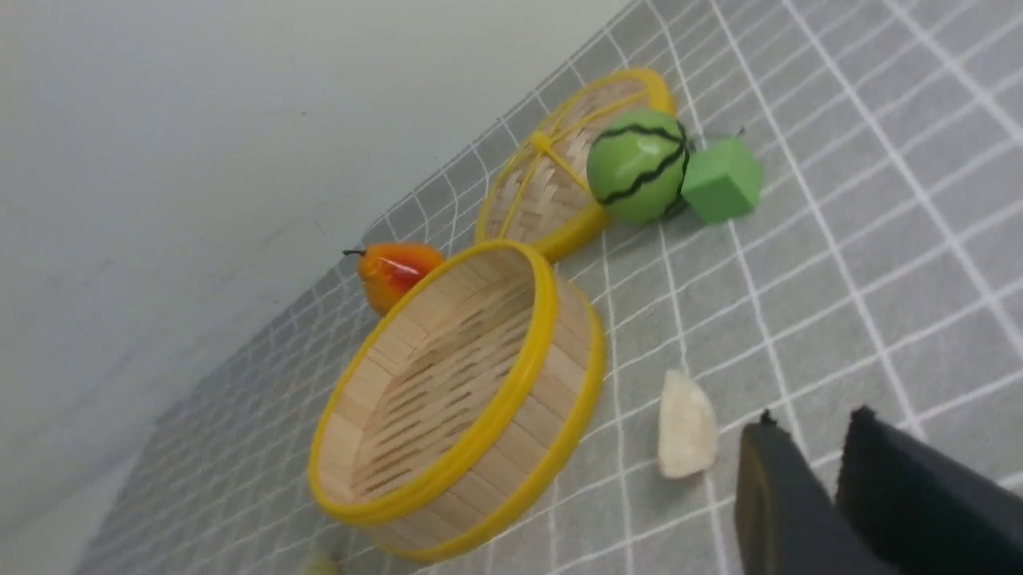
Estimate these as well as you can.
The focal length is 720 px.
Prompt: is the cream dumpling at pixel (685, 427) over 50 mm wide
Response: no

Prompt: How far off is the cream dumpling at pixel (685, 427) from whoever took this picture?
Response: roughly 371 mm

